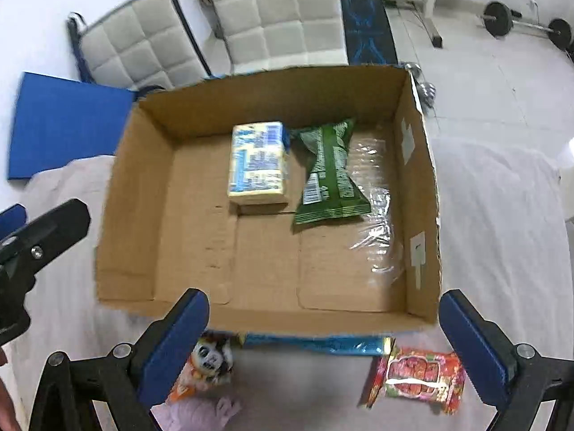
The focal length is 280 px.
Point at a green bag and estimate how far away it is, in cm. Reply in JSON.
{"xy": [330, 177], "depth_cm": 29.1}
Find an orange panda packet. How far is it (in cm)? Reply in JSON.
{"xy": [205, 365], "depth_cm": 24.9}
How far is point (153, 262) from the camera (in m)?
0.29
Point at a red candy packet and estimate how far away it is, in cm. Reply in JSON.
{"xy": [420, 378], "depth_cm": 23.8}
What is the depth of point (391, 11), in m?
1.49
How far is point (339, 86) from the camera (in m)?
0.27
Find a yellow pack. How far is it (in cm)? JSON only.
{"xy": [259, 163], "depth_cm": 30.1}
